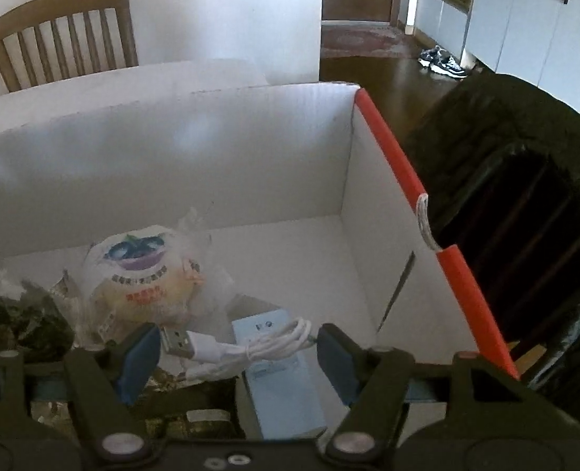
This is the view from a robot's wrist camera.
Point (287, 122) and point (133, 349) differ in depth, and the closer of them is point (133, 349).
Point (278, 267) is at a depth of 11 inches.
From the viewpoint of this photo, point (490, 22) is 70 inches away.
